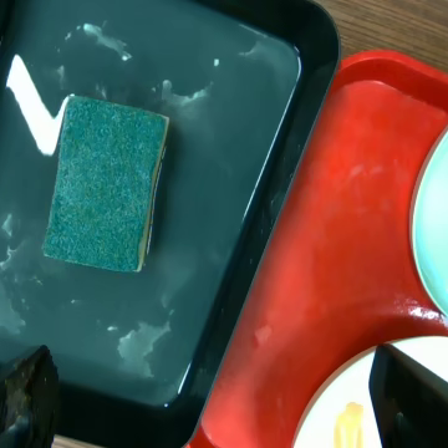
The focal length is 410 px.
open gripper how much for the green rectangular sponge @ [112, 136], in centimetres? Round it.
approximately 5 cm
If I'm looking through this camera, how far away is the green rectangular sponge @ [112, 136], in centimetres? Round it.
approximately 22 cm
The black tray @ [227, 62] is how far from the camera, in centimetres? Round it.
approximately 24 cm
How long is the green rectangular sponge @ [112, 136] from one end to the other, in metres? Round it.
approximately 0.09 m
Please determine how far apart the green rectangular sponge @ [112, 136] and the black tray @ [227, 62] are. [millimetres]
approximately 84 mm
